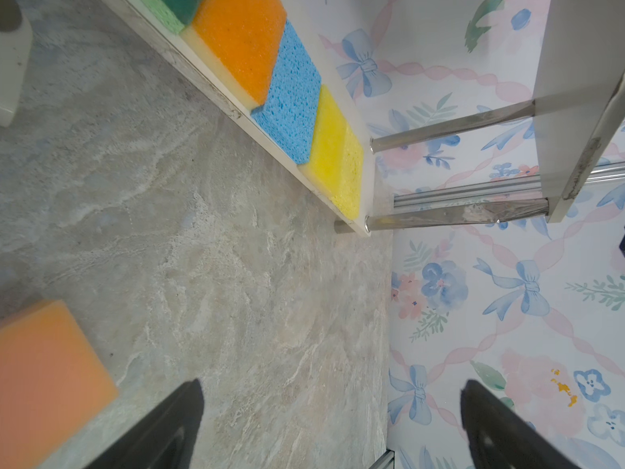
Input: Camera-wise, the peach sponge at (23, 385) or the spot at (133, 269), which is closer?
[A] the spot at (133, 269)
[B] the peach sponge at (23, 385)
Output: B
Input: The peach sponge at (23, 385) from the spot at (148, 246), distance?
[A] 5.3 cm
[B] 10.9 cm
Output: B
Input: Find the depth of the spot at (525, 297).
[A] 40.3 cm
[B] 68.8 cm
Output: B
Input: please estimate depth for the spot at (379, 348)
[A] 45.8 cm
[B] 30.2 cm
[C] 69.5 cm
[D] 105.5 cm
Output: C
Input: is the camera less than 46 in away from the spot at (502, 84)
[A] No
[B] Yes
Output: B
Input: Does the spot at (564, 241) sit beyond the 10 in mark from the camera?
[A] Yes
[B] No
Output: A
